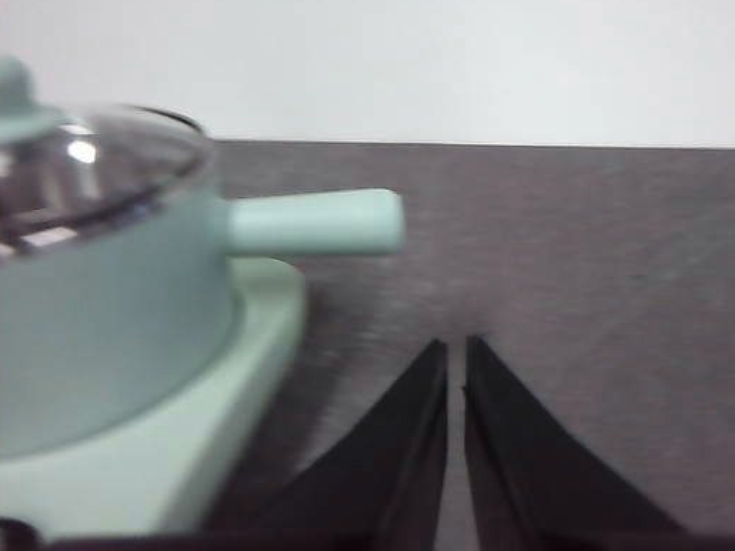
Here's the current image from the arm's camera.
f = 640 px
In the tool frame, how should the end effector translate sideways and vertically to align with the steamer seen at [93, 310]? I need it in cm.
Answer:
13.4 to the left; 5.0 down
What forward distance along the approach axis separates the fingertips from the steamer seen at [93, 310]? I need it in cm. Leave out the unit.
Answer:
10.5
